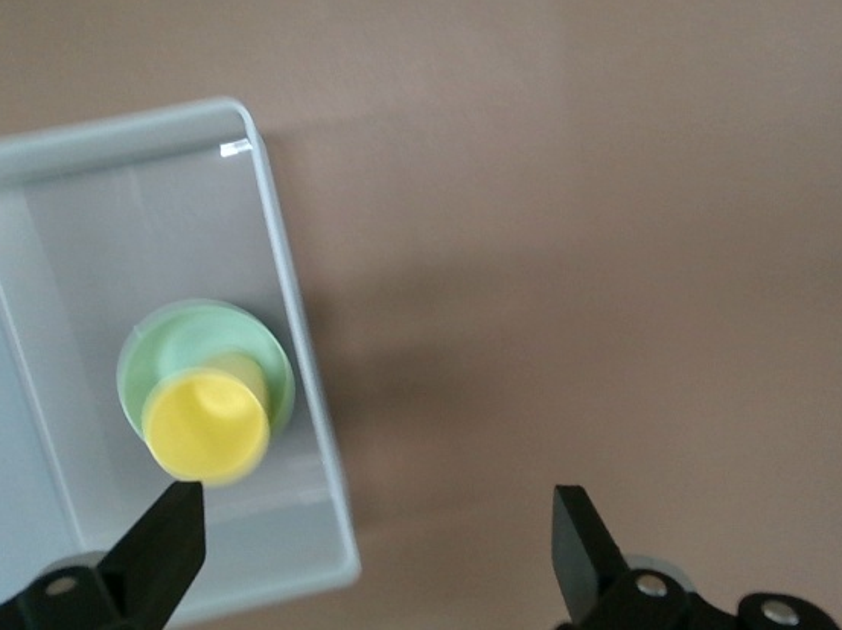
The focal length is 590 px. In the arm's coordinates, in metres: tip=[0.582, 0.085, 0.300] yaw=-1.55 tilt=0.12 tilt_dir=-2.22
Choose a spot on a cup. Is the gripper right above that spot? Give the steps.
Cup: at (206, 426)
Spot straight below the gripper: (368, 286)
Error right in the picture ~ -0.114 m
Error up in the picture ~ -0.081 m
Picture right, in the arm's axes = (cos(yaw), sin(yaw)) = (cos(-1.55), sin(-1.55)) = (0.021, -1.000)
Picture up, in the arm's axes = (-sin(yaw), cos(yaw)) = (1.000, 0.021)
Move = error right * picture right + error up * picture up = -0.114 * (0.021, -1.000) + (-0.081) * (1.000, 0.021) = (-0.083, 0.112) m
Target = tip + move = (0.582, 0.085) + (-0.083, 0.112) = (0.499, 0.197) m
Distance to move = sqrt((-0.083)**2 + 0.112**2) = 0.139 m
Lined up (within 0.02 m)? 0.139 >= 0.02, so no
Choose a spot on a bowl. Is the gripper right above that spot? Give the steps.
Bowl: at (186, 344)
Spot straight below the gripper: (368, 286)
Error right in the picture ~ -0.142 m
Error up in the picture ~ -0.039 m
Picture right, in the arm's axes = (cos(yaw), sin(yaw)) = (cos(-1.55), sin(-1.55)) = (0.021, -1.000)
Picture up, in the arm's axes = (-sin(yaw), cos(yaw)) = (1.000, 0.021)
Move = error right * picture right + error up * picture up = -0.142 * (0.021, -1.000) + (-0.039) * (1.000, 0.021) = (-0.042, 0.141) m
Target = tip + move = (0.582, 0.085) + (-0.042, 0.141) = (0.540, 0.226) m
Distance to move = sqrt((-0.042)**2 + 0.141**2) = 0.147 m
Lined up (within 0.02 m)? 0.147 >= 0.02, so no
